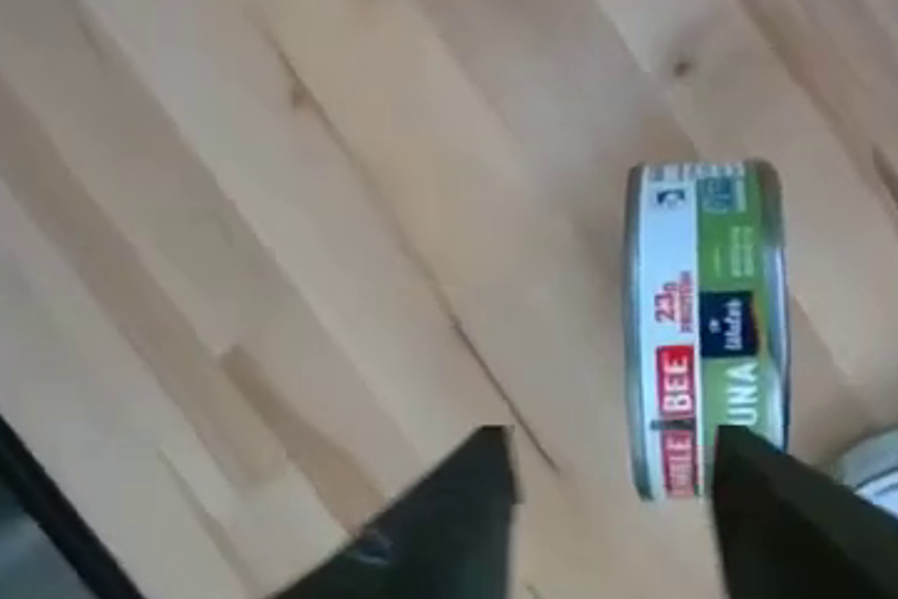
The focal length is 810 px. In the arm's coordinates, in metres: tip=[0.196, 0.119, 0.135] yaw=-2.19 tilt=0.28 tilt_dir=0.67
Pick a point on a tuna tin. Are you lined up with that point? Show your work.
Tuna tin: at (707, 324)
Where the gripper would land: (683, 334)
Gap right in the image: about 0.005 m
Gap up in the image: about 0.002 m
Image right, in the arm's axes = (cos(yaw), sin(yaw)) = (cos(-2.19), sin(-2.19)) = (-0.580, -0.814)
Image up, in the arm's axes = (-sin(yaw), cos(yaw)) = (0.814, -0.580)
Move = gap right * image right + gap up * image up = 0.005 * (-0.580, -0.814) + 0.002 * (0.814, -0.580) = (-0.001, -0.005) m
New position = tip + move = (0.196, 0.119) + (-0.001, -0.005) = (0.195, 0.114) m
Length of the move = sqrt((-0.001)^2 + (-0.005)^2) = 0.005 m
Lined up (within 0.02 m)? 0.005 < 0.02, so yes
